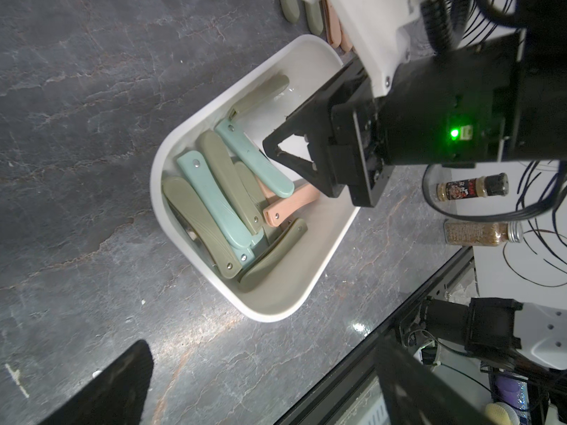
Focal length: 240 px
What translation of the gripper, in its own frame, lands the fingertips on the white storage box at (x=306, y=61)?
right: 4.8 cm, up: 11.1 cm, forward: 23.6 cm
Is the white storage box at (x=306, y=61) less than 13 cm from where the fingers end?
no
